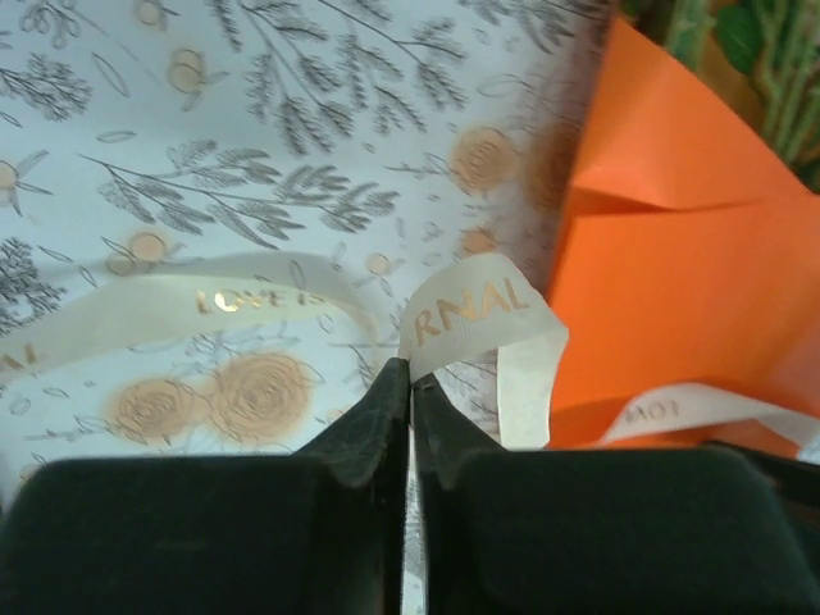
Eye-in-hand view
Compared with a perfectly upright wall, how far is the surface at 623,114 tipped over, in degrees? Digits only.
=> 53
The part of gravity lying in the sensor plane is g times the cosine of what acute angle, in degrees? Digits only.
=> 59
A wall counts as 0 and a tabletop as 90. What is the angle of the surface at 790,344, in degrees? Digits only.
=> 79
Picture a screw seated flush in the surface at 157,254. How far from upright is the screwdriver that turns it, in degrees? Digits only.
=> 0
